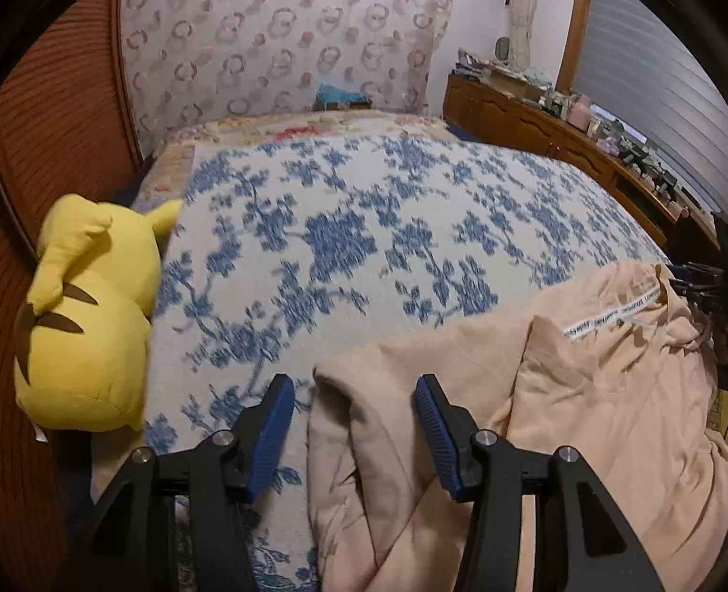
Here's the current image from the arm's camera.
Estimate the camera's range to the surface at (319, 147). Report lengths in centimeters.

29.6cm.

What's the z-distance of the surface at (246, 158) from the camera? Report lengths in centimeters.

27.2cm.

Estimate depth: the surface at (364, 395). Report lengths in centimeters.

10.6cm.

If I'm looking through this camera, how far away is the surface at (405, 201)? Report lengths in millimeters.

235mm.

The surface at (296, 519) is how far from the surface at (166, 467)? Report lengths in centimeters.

5.8cm.

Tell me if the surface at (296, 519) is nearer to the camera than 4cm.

No.

